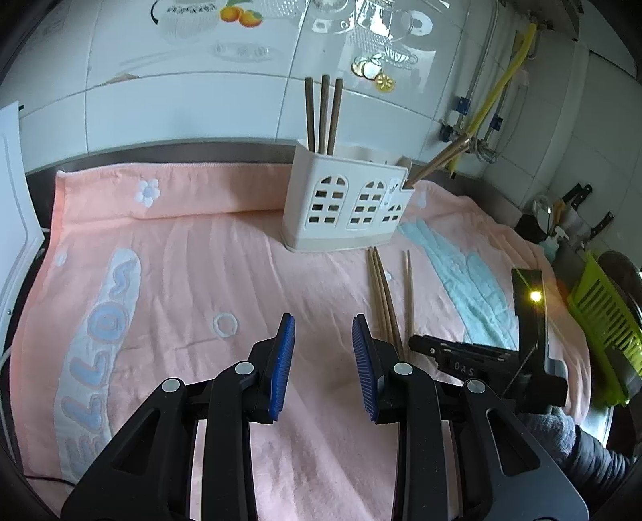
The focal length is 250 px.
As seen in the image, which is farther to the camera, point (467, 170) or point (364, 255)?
point (467, 170)

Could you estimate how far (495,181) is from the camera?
2.002 feet

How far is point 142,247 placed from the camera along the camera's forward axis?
27.3cm

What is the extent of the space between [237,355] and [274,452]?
97 mm

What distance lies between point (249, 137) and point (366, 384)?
386 mm

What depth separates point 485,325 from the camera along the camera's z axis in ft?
1.029

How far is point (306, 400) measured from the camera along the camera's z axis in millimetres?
193

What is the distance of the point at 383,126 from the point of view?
16.65 inches

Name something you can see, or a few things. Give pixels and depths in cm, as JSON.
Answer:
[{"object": "pink towel", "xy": [181, 281], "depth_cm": 25.4}, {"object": "white utensil holder", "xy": [345, 202], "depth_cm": 31.5}]

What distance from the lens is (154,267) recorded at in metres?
0.257

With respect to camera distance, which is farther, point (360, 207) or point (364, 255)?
point (364, 255)

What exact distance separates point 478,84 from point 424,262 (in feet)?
1.580

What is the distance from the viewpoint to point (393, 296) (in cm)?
32.3

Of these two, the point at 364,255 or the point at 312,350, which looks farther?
the point at 364,255

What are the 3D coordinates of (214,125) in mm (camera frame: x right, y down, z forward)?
(-167, -205, 312)

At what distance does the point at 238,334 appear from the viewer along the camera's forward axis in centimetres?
22.7

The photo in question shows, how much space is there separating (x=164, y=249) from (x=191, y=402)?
0.282m

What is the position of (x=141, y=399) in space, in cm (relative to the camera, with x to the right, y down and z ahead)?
(-15.9, 12.2, 14.4)
